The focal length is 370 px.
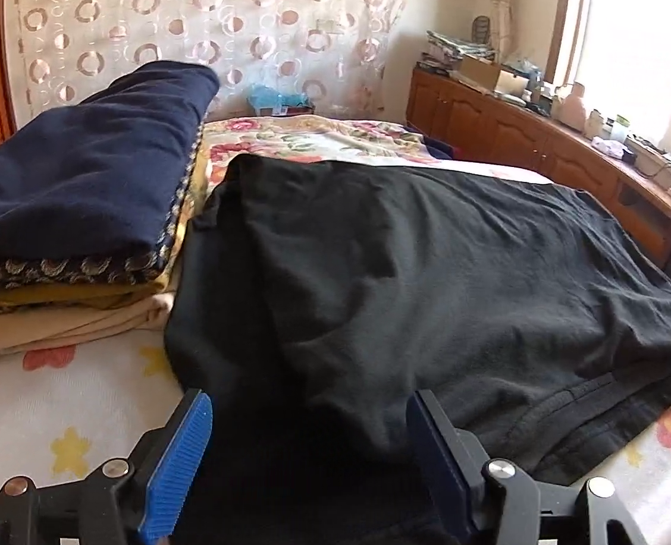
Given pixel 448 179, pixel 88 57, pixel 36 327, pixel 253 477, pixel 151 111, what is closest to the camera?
pixel 253 477

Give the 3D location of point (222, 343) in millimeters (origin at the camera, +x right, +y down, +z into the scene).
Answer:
(-57, 36, 177)

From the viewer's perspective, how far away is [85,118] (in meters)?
0.193

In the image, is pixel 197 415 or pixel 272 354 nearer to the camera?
pixel 197 415

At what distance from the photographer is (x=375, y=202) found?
266mm

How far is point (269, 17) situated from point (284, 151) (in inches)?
46.01

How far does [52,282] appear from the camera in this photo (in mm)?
151

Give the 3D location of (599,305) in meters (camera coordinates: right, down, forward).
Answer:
(0.215, 0.021, 0.241)

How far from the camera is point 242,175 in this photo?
29.4 centimetres

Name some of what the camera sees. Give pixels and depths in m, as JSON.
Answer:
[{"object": "black T-shirt", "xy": [437, 287], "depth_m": 0.221}, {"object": "flowered bed cover", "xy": [38, 429], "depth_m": 0.126}]

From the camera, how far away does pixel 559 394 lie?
0.179 metres

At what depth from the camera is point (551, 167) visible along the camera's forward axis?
1325mm

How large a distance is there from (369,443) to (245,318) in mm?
100

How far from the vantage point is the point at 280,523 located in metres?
0.117

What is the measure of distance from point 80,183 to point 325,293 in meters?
0.139

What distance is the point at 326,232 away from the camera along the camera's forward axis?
0.249 meters

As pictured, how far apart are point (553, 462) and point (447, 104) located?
2089 millimetres

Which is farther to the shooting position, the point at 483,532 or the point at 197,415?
the point at 197,415
